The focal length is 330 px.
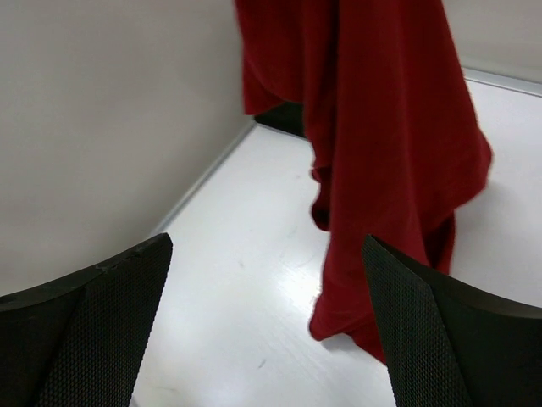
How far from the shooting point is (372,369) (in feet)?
1.27

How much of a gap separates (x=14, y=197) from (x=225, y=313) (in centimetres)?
34.6

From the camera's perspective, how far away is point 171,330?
1.677ft

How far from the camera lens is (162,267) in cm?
14.2

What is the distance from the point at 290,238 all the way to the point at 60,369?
44.3 cm

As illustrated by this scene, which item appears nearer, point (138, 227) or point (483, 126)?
point (483, 126)

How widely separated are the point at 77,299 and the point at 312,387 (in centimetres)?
38.6

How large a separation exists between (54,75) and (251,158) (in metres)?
0.33

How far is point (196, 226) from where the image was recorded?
1.961 feet

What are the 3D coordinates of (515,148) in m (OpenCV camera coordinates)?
(0.327, -0.072, 0.453)

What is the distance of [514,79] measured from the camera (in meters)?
0.51

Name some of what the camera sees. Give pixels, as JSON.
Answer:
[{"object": "drape", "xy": [389, 127]}]

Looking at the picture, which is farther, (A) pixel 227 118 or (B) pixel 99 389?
(A) pixel 227 118

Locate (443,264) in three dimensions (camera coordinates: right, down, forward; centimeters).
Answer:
(19.7, 7.6, 39.4)

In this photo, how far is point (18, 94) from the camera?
0.42m

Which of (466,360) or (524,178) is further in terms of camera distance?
(524,178)

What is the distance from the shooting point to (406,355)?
0.10 m

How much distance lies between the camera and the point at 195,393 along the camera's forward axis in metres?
0.45
